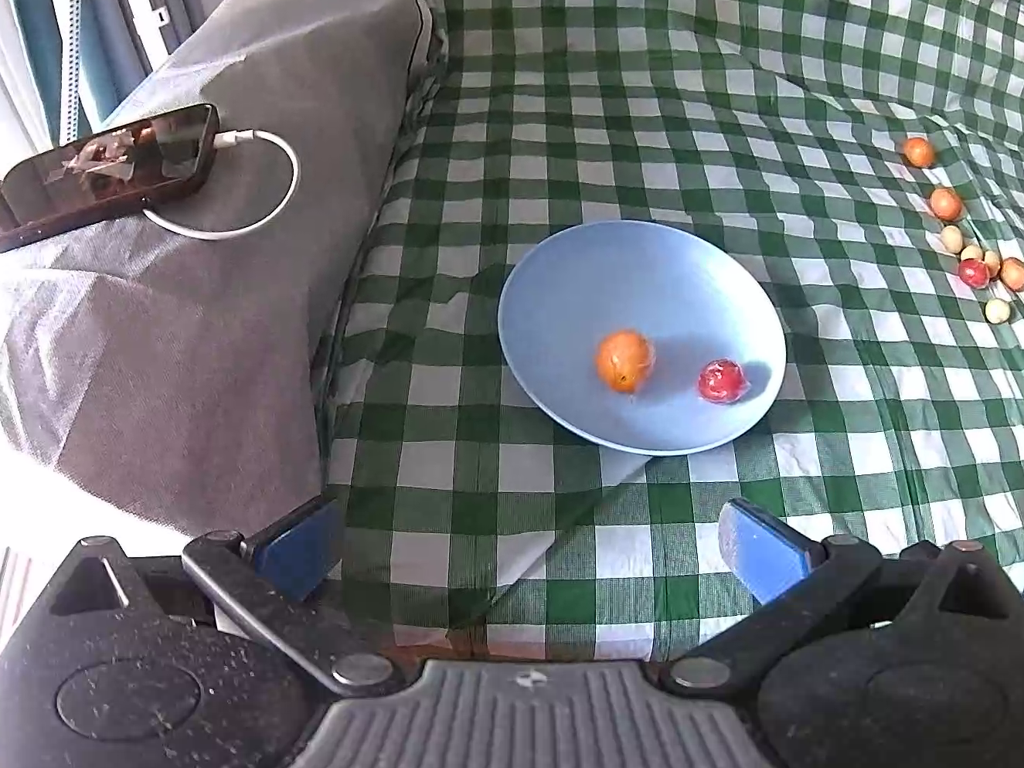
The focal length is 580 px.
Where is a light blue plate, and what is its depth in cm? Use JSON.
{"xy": [588, 281], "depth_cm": 41.6}
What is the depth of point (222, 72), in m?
0.301
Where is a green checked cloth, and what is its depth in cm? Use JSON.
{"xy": [712, 45], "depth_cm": 58.2}
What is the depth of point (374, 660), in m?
0.061
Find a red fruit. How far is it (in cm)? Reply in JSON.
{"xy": [721, 382], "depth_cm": 35.1}
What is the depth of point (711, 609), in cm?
29.6
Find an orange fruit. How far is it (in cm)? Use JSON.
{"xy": [627, 355], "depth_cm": 34.9}
